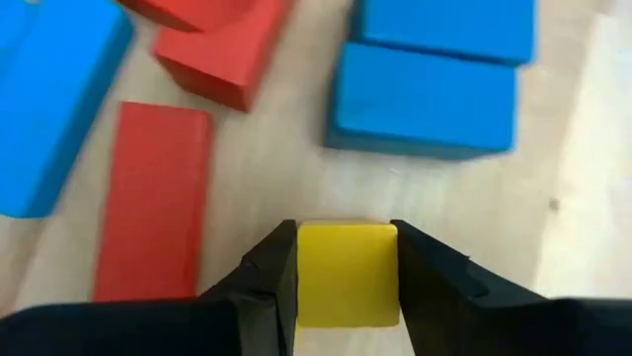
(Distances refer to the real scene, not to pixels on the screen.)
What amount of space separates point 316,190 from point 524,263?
3.63 inches

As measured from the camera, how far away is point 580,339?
1.52 inches

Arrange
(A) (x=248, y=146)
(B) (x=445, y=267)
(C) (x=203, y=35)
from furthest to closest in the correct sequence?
(A) (x=248, y=146), (C) (x=203, y=35), (B) (x=445, y=267)

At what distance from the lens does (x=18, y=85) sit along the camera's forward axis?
97 millimetres

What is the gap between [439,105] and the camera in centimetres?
10.0

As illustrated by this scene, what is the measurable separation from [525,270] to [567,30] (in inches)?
4.22

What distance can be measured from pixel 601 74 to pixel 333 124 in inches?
5.22

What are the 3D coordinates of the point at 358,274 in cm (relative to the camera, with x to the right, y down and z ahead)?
(1.1, 2.6, 8.8)

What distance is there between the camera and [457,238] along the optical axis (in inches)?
5.04

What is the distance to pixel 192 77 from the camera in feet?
0.333

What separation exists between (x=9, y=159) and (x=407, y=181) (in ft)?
0.437

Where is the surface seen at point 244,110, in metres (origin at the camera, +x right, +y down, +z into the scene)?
(-0.027, -0.026, 0.117)

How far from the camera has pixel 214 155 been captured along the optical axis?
118 mm

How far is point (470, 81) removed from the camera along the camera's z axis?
0.335ft

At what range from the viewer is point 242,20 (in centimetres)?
9.5

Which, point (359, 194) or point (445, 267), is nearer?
point (445, 267)

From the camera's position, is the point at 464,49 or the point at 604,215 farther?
the point at 604,215
